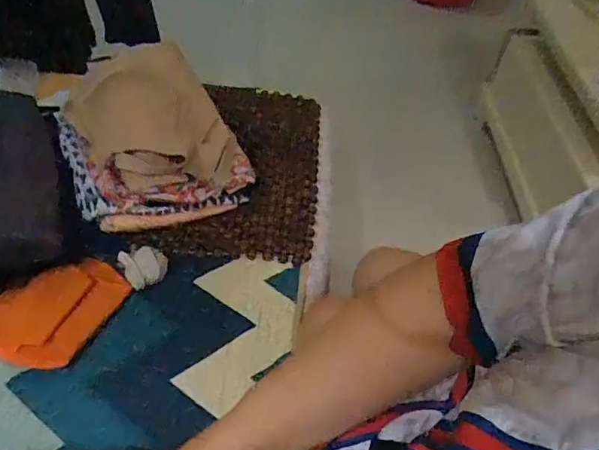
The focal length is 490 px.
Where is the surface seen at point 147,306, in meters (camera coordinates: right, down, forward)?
(-0.214, 0.115, 0.682)

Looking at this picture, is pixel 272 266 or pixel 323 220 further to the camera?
pixel 323 220

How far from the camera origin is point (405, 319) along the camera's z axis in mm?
383

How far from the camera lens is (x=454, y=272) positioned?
38.4 centimetres

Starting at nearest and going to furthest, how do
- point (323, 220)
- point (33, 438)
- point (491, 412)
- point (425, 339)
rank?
1. point (491, 412)
2. point (425, 339)
3. point (33, 438)
4. point (323, 220)

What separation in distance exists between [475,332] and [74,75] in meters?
0.990

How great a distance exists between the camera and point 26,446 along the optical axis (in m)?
0.562

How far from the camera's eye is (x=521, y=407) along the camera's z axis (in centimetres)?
30.2

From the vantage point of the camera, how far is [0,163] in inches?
27.37

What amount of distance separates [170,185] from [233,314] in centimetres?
20.3

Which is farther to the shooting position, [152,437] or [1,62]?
[1,62]

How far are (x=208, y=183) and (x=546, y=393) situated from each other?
521 mm

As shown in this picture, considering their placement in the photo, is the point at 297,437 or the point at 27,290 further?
the point at 27,290

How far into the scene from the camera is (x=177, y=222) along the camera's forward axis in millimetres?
772

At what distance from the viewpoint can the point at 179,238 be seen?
0.770 meters

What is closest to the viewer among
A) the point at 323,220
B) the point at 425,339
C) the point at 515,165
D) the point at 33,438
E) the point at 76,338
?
the point at 425,339

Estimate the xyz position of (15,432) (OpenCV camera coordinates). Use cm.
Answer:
(-33.9, 24.7, 57.1)

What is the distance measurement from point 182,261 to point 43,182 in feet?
0.782

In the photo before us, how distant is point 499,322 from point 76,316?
551 mm

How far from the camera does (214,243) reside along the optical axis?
0.768 meters

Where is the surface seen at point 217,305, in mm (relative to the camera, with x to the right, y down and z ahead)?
(-119, 116, 702)

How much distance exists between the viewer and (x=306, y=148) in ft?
3.244

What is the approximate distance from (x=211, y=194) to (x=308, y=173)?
26.8 centimetres
